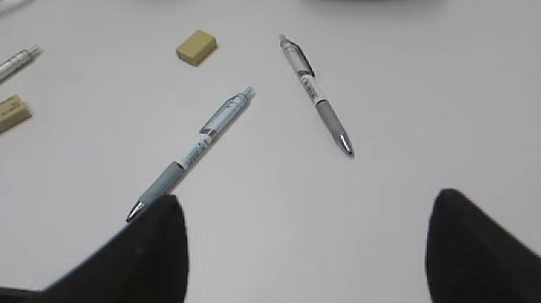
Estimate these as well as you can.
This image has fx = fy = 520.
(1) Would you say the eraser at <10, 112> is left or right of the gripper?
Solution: Left.
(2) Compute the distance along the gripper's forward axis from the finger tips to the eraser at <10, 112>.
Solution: About 30.4 centimeters.
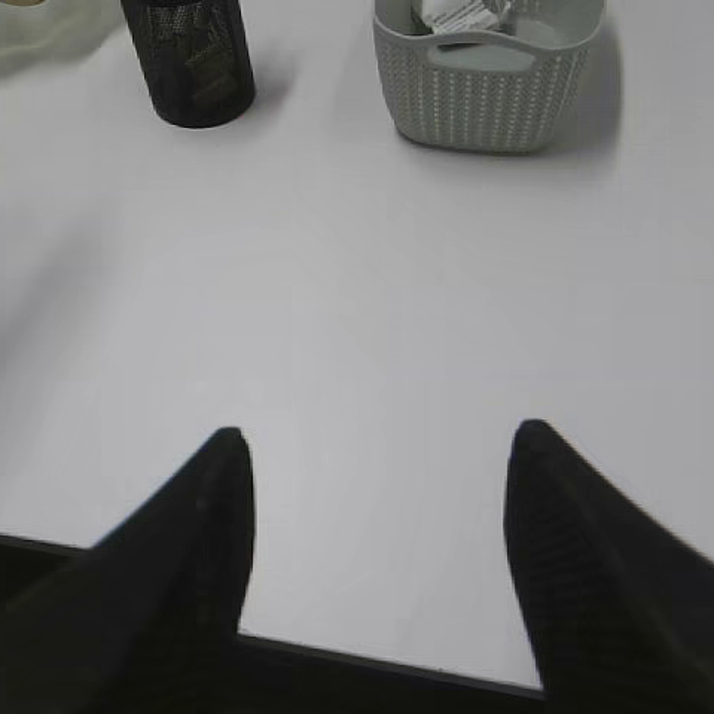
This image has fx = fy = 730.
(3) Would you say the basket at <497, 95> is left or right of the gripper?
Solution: Right.
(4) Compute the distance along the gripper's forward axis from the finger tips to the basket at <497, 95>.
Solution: About 38.5 centimeters.
